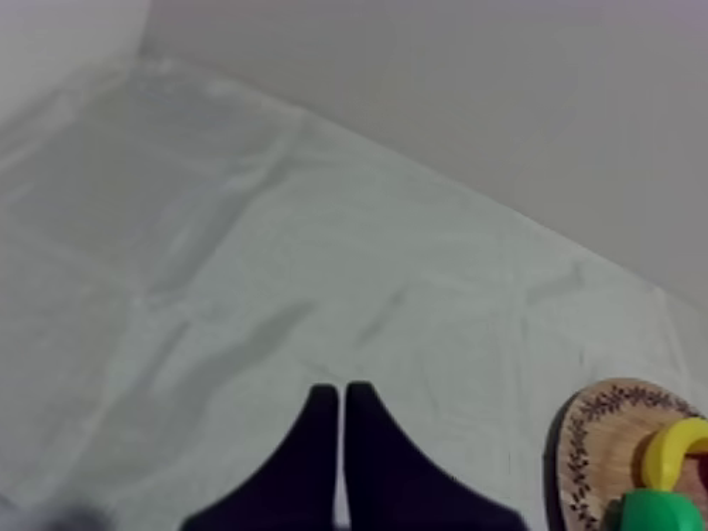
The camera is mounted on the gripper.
* **the spot at pixel column 16, row 397/the spot at pixel column 358, row 148 closer to camera:** the spot at pixel column 16, row 397
* **the spot at pixel column 34, row 408 observed depth:** 276 mm
* **the spot at pixel column 231, row 33 depth from viewpoint:** 637 mm
* **est. distance the spot at pixel column 34, row 408 to the spot at pixel column 358, row 148:** 473 mm
* **more distant of the spot at pixel column 701, row 202 / the spot at pixel column 250, row 184:** the spot at pixel column 701, row 202
* **the spot at pixel column 250, row 184 to the spot at pixel column 484, row 134 dist:** 301 mm
* **the spot at pixel column 484, row 134 camera range:** 647 mm
